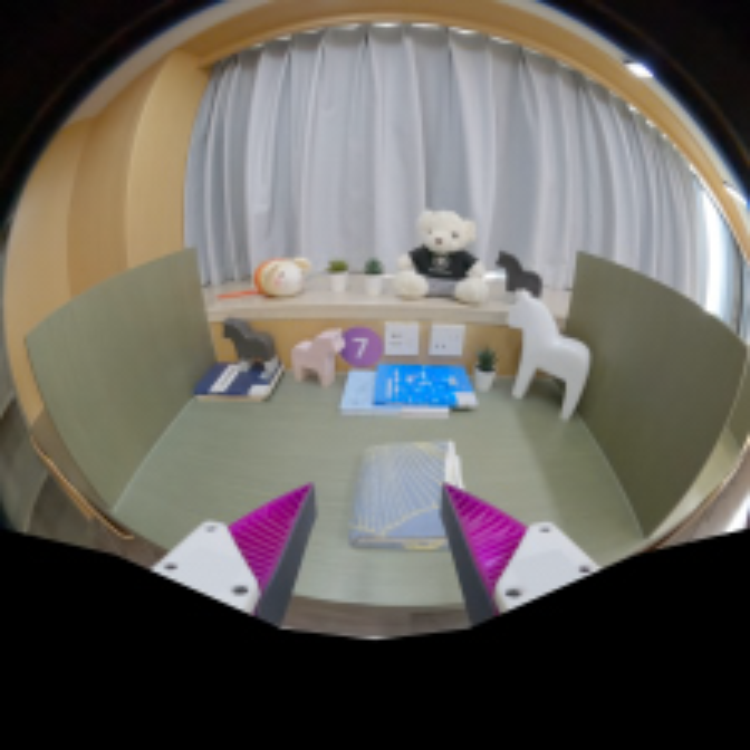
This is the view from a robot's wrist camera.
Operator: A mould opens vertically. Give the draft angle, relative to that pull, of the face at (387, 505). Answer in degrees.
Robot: 88 deg
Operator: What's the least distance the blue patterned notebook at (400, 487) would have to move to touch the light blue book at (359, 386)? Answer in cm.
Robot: 14 centimetres
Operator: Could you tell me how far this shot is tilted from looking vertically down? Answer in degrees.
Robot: 59 deg
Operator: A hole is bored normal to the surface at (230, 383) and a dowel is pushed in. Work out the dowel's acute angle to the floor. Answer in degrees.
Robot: 89 deg
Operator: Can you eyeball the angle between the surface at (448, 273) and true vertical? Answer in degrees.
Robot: 8 deg
